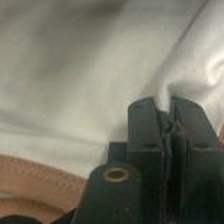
In this image, the depth of point (165, 67) is roughly 0.12 m.
Straight-line distance, point (102, 170) to the cloth located at (5, 64): 0.09 m.
From the lens, the cloth located at (5, 64) is about 0.15 m away.
From the viewpoint of this photo, point (102, 186) is 0.07 m away.
In this image, the depth of point (95, 88) is roughly 0.13 m.
Point (151, 102) has a depth from the camera of 0.11 m.
Seen from the camera, point (131, 82) lies at a depth of 0.12 m.
